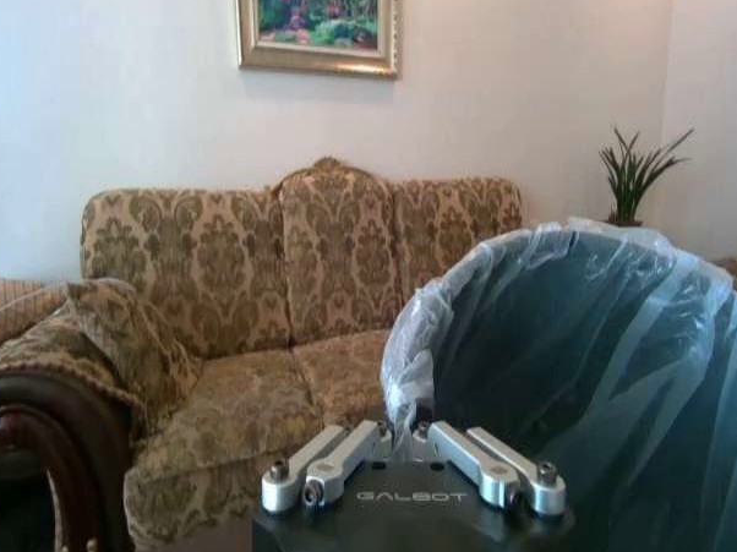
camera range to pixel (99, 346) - 1.11m
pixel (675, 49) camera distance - 2.85m
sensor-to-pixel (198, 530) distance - 1.06m
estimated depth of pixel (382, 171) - 2.17m
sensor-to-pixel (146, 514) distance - 1.03m
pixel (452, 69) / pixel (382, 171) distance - 0.62m
